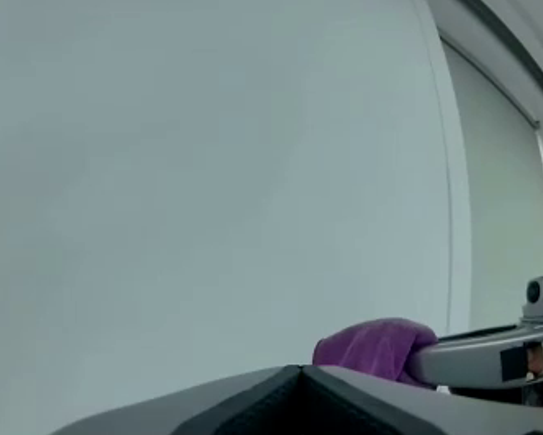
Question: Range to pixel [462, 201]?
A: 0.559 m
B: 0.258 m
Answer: A

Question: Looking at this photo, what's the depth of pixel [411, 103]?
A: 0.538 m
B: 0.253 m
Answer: A

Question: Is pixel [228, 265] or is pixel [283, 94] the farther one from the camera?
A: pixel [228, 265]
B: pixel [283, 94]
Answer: B

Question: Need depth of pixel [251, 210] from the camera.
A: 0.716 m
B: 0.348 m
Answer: B

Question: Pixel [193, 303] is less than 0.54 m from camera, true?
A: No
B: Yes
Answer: B

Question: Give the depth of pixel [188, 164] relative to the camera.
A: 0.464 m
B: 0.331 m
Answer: B

